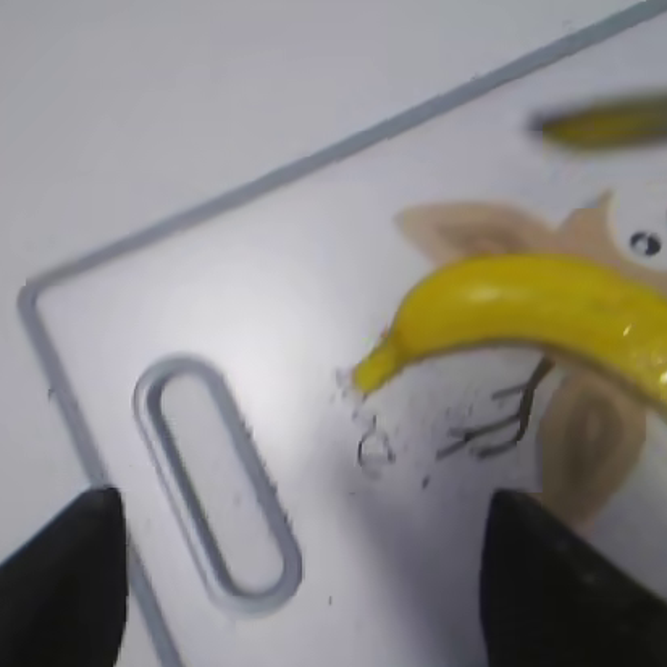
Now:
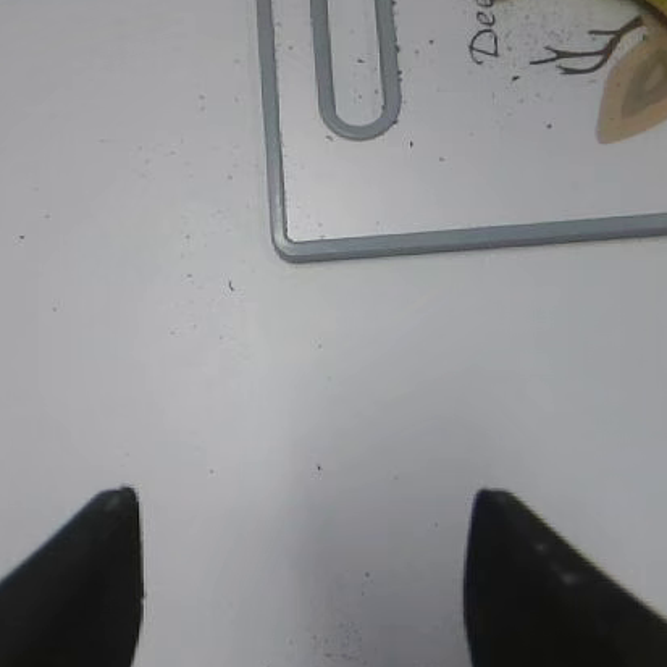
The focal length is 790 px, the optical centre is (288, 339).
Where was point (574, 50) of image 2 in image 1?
[483, 425]
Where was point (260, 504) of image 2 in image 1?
out of view
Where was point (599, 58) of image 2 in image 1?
[518, 425]
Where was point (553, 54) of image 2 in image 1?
[459, 437]
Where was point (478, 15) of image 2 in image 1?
[354, 417]
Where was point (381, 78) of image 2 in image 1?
[269, 526]
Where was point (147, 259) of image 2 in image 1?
out of view
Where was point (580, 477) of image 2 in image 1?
out of view
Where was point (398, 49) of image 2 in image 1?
[273, 487]
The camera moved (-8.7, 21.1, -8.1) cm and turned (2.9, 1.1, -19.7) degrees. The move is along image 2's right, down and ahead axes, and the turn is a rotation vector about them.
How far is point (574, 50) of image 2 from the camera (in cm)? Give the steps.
Same point in image 1: (483, 425)
Lens distortion: small
With the camera's turn undone = (483, 425) rotated by (-2.9, -1.1, 19.7) degrees = (422, 523)
Parallax in y = 523 - 50 = 473 px
Pixels from centre = 523 - 339 = 184 px
Depth = (focal length * move down - pixels from centre * move ahead) / parallax = (790 * 21.1 - 184 * (-8.1)) / 473 = (16669 - (-1490.4)) / 473 = 18159.4 / 473 = 38.4 cm
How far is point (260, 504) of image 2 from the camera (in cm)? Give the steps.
Same point in image 1: out of view, so can't triangulate
Depth ~ 36.9 cm
